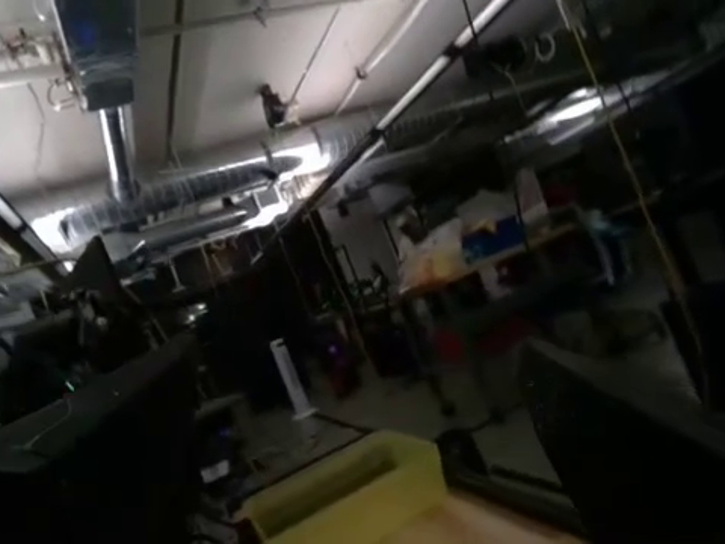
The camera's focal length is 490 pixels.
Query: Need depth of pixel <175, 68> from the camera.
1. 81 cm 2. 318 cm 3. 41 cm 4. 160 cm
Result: 2
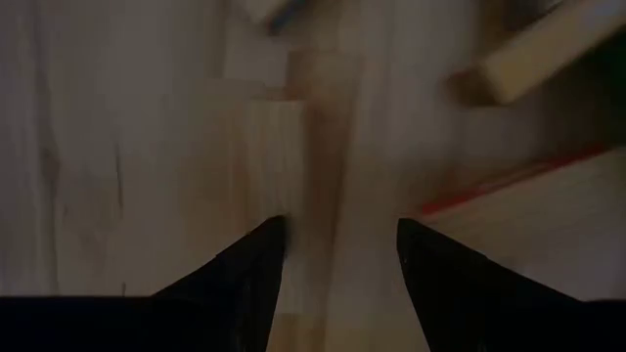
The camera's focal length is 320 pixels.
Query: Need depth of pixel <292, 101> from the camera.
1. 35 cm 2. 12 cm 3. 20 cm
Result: 2
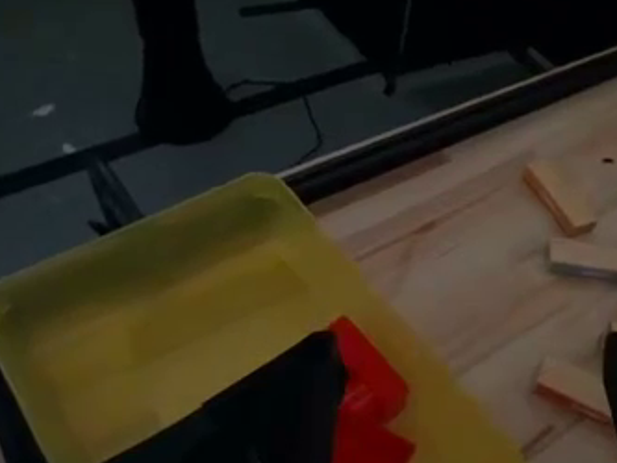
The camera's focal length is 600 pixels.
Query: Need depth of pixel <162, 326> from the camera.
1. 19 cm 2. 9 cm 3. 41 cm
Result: 3
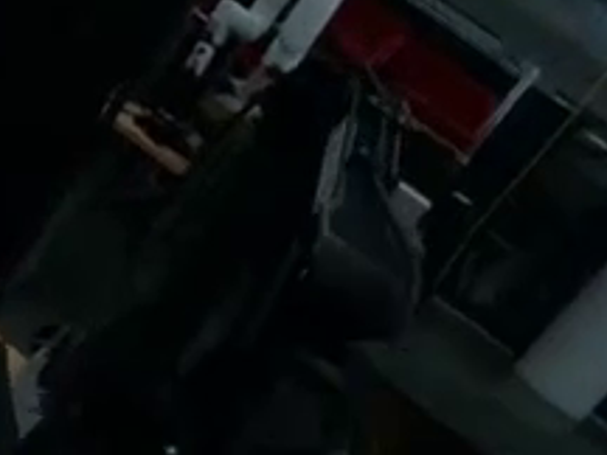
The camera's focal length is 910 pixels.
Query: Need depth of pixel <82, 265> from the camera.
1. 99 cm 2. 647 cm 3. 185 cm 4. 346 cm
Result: 4
